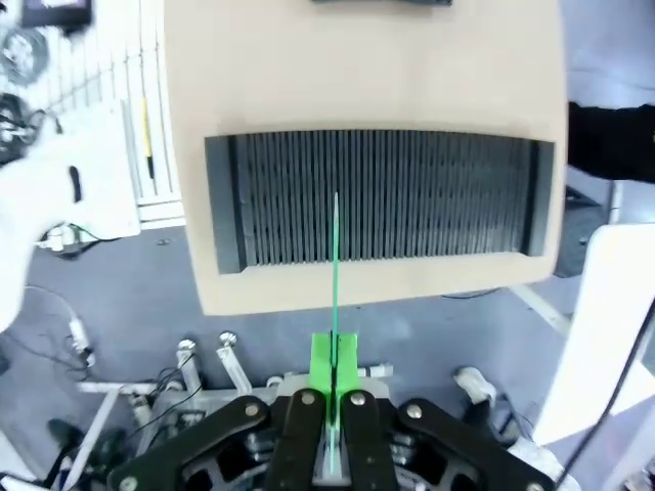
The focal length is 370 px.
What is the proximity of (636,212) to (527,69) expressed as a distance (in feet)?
6.052

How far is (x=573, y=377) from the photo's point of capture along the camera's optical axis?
701mm

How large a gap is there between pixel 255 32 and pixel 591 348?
905 millimetres

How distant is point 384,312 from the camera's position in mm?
1607

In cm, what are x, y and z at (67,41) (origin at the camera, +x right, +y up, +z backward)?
(-48.3, 40.0, -47.1)

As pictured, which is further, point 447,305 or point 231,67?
point 447,305

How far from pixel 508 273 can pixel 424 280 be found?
15.5cm

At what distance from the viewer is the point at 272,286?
0.528 meters

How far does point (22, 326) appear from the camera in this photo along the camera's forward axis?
1.455m

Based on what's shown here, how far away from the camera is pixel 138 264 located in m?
1.419

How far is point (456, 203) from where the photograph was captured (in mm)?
488

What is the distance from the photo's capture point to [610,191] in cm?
149.7

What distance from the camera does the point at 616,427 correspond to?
2.060m

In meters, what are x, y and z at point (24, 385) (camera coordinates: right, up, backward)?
(-1.852, -0.793, -1.586)

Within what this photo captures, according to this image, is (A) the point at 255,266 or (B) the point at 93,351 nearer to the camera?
(A) the point at 255,266

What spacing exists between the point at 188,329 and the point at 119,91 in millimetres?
1222

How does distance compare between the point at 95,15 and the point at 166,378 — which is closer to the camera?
the point at 95,15

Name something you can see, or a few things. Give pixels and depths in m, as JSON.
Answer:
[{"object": "rack", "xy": [440, 195], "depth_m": 0.483}]
